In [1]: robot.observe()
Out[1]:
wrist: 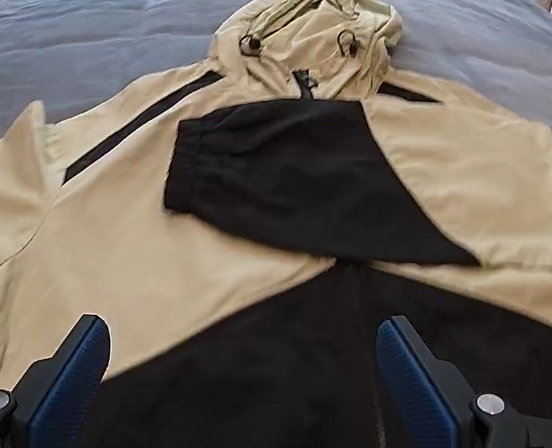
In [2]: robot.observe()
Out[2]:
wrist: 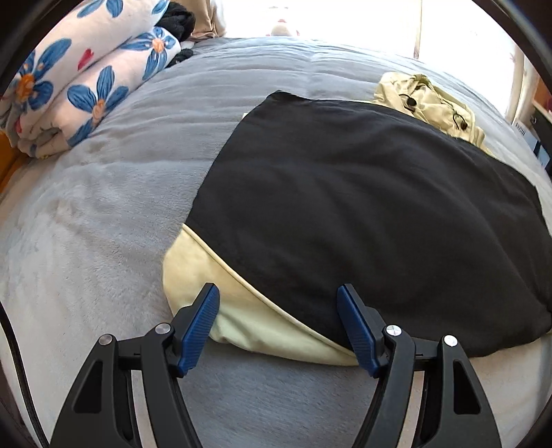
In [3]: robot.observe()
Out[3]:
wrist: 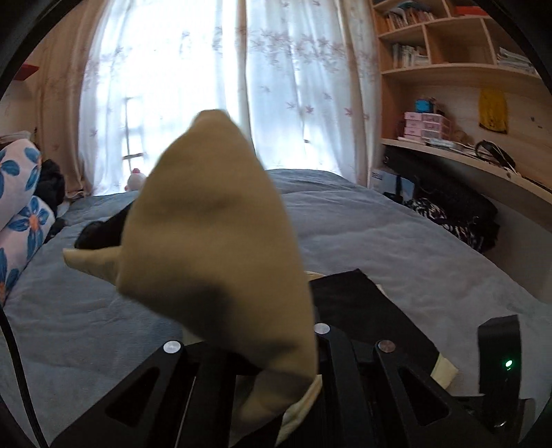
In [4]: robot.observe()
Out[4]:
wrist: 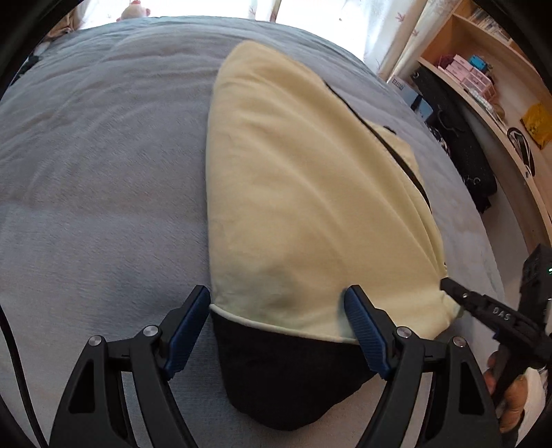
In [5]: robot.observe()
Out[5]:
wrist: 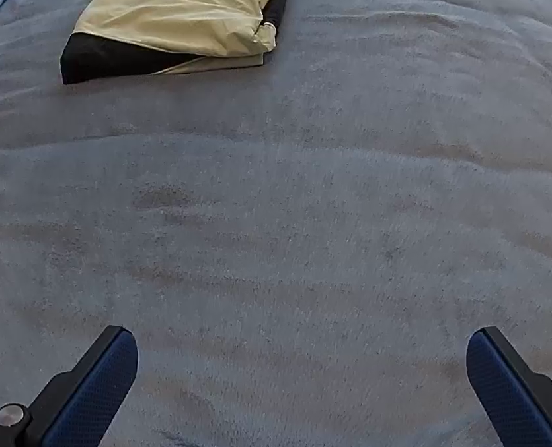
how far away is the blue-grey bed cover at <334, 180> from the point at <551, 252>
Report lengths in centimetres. Looks like 19.4 centimetres.
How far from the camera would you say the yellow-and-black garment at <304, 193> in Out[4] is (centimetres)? Close to 12.4 centimetres.
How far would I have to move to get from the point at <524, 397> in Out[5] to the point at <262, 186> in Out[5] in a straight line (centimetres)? Estimated: 27.6 centimetres.
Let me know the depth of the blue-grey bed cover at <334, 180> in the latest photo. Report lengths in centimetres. Somewhere near 33.0 centimetres.
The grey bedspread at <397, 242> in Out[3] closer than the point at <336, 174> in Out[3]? Yes
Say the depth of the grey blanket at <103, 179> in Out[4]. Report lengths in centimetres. It's about 12.8 centimetres away.
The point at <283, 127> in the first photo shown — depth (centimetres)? It's about 35.3 centimetres away.
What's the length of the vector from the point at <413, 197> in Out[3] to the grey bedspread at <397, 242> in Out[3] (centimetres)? Best guess: 69.5 centimetres.
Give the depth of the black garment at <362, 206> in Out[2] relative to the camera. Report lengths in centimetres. It's about 14.0 centimetres away.
